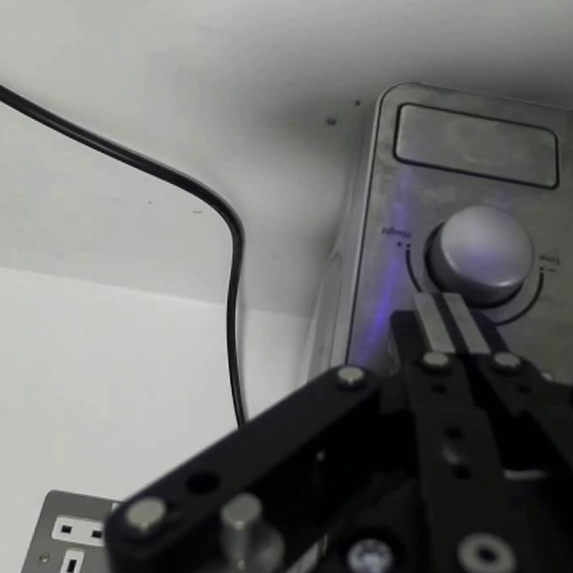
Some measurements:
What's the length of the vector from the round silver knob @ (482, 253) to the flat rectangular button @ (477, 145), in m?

The segment joining the round silver knob @ (482, 253) and the flat rectangular button @ (477, 145) has a length of 0.051 metres.

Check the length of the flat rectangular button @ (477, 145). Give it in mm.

The real-world length of the flat rectangular button @ (477, 145) comes to approximately 59 millimetres.

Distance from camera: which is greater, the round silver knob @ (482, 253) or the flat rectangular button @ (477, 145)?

Of the round silver knob @ (482, 253) and the flat rectangular button @ (477, 145), the more remote from the camera is the flat rectangular button.

